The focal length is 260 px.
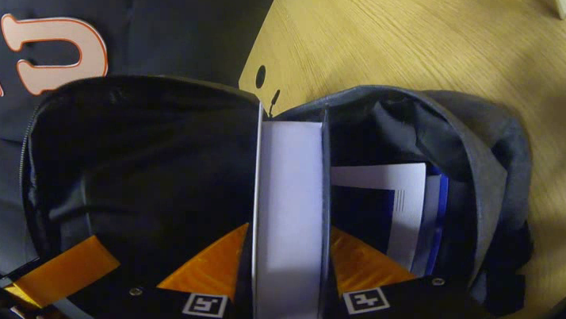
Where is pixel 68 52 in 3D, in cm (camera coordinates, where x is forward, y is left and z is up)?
(37.0, 48.9, 24.7)

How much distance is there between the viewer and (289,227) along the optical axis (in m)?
0.113

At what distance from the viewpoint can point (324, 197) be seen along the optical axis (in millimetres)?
116

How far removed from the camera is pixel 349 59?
9.44 inches

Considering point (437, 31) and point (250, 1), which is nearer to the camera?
point (437, 31)

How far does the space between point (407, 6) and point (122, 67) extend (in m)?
0.586

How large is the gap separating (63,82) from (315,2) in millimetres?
626

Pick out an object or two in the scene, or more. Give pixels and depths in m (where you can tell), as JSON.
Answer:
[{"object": "white-spined book", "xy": [288, 227], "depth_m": 0.113}, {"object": "schoolbag", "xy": [480, 171]}]

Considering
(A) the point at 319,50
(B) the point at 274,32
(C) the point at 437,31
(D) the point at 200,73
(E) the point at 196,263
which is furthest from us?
(D) the point at 200,73

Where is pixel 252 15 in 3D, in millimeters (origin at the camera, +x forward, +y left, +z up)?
(457, 64, 344)

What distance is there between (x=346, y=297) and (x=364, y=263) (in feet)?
0.104

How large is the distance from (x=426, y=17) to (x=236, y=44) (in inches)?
18.61

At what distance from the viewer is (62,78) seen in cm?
42.4

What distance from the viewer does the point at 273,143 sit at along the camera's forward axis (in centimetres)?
12.4

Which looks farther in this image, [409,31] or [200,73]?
[200,73]

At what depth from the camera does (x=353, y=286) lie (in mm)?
84

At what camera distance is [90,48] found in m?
0.388

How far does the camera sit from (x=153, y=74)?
52.6 centimetres
